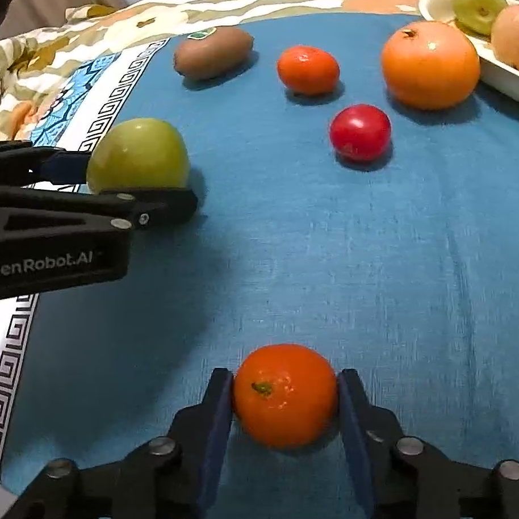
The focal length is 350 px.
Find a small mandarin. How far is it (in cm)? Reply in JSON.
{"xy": [285, 395], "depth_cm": 10.6}
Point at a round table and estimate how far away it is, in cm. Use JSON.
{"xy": [453, 256], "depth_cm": 14.1}
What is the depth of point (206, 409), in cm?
9.6
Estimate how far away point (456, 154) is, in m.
0.163
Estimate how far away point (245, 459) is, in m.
0.123
